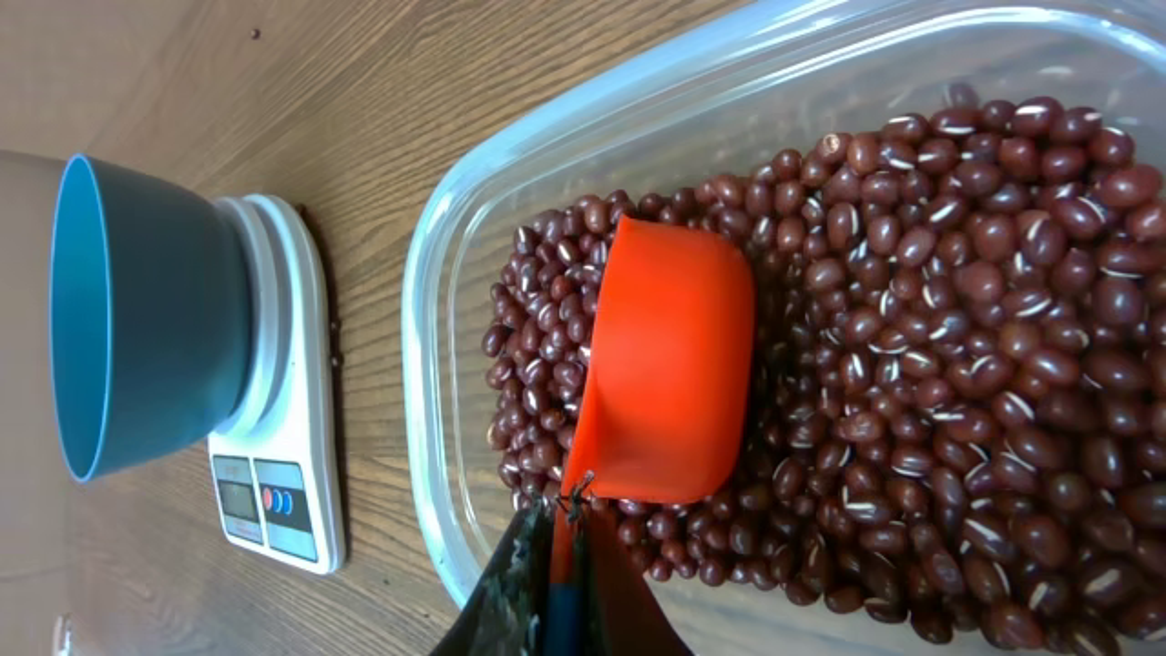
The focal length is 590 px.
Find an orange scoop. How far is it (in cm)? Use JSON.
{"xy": [662, 412], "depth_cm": 10.9}
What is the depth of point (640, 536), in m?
0.141
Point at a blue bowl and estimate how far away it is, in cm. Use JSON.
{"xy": [148, 283], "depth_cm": 26.0}
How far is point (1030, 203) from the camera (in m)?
0.094
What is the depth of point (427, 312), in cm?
15.1
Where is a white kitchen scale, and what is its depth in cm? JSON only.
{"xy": [274, 443], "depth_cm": 33.4}
